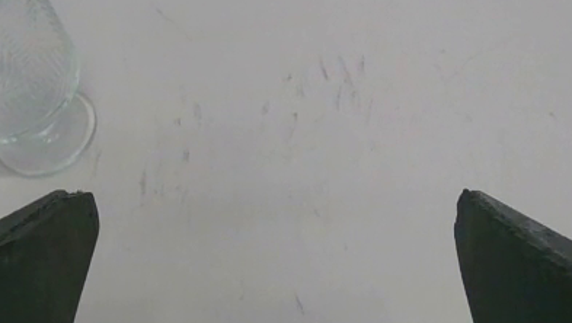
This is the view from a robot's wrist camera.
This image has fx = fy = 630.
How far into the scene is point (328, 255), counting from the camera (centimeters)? roughly 28.9 centimeters
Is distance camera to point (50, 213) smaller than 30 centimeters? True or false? true
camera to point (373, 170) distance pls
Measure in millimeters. roughly 307 millimeters
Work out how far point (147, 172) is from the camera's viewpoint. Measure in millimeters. roughly 314 millimeters
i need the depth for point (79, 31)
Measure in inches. roughly 14.2 inches
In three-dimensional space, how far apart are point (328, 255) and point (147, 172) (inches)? roughly 3.9 inches
